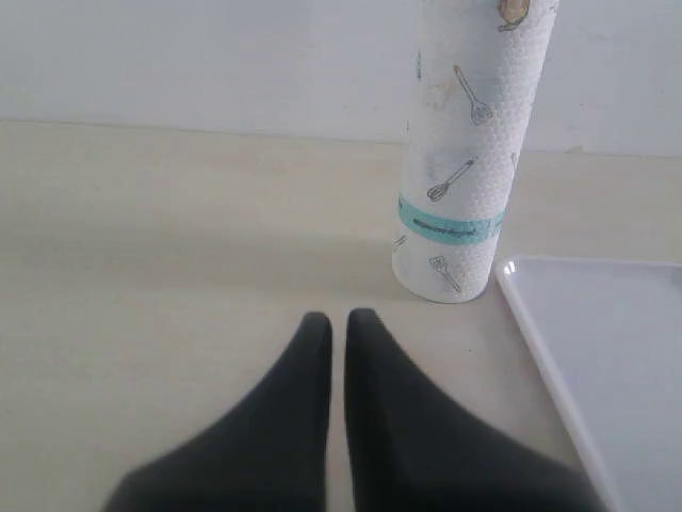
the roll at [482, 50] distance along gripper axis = 0.229 metres.
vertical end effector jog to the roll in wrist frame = Up by 0.063 metres.
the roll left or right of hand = Right.
